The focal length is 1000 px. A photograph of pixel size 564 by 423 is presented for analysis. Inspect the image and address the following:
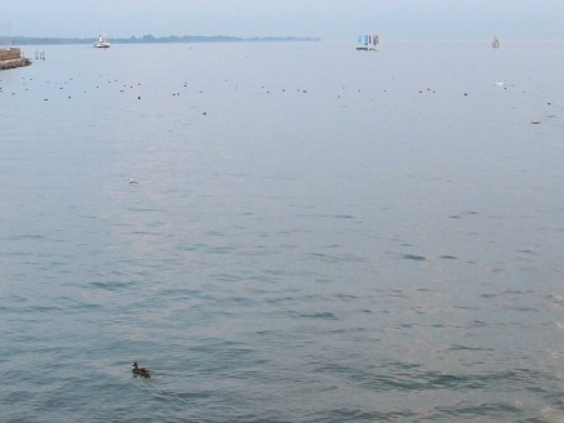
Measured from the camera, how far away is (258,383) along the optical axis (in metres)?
21.0

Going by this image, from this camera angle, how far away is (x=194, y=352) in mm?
23067

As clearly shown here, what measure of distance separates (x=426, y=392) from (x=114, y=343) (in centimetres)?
775

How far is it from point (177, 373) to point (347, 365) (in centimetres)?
370

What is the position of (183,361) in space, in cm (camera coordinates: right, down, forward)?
(-215, 334, 2244)

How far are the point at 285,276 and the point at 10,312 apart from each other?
311 inches

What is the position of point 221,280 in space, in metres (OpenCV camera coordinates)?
(-1.76, 2.03, 29.63)

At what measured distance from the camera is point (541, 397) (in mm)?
19823

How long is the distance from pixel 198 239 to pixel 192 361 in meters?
13.5

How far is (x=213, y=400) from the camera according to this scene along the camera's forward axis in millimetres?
20101

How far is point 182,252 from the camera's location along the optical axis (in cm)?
3356

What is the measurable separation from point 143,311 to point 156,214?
578 inches

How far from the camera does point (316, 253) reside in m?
33.1

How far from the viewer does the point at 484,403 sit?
1964 centimetres

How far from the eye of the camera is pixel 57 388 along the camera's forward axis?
20876 millimetres

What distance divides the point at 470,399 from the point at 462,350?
3109 millimetres

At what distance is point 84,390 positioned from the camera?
68.2 feet

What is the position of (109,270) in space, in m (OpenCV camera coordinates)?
(-5.27, 1.81, 31.17)
